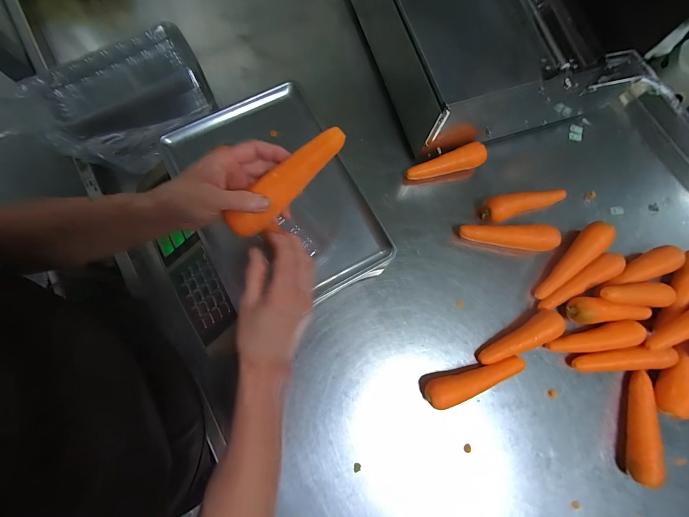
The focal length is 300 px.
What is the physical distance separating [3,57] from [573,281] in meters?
1.087

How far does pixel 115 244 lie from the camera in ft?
1.028

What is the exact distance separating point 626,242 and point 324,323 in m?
0.616

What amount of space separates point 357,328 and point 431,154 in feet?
1.217

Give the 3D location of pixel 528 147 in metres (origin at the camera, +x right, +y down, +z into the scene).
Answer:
(0.392, -0.237, 0.632)

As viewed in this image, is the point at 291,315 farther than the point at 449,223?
No

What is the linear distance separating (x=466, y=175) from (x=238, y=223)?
1.597 feet

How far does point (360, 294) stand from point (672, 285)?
1.870ft

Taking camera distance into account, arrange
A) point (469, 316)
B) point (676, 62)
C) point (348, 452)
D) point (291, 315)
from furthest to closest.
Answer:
point (676, 62) > point (469, 316) > point (348, 452) > point (291, 315)

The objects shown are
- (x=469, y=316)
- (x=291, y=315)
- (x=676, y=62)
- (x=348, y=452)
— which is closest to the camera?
(x=291, y=315)

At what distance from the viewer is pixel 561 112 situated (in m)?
0.648

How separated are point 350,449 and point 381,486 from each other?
71 mm

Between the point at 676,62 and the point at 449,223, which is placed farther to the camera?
the point at 676,62

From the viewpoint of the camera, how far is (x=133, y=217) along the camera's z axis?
29.9 cm

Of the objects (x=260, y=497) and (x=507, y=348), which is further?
(x=507, y=348)

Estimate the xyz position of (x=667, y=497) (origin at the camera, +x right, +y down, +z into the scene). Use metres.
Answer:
(0.529, 0.391, 0.485)

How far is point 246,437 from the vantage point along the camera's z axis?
0.291 metres

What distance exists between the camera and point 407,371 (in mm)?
519

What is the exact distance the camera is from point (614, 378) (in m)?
0.530

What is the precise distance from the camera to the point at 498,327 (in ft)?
1.767

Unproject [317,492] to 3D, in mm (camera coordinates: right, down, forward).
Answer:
(-43, 368, 467)

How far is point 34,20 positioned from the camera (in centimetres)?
66.7

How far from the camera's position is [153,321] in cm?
50.0
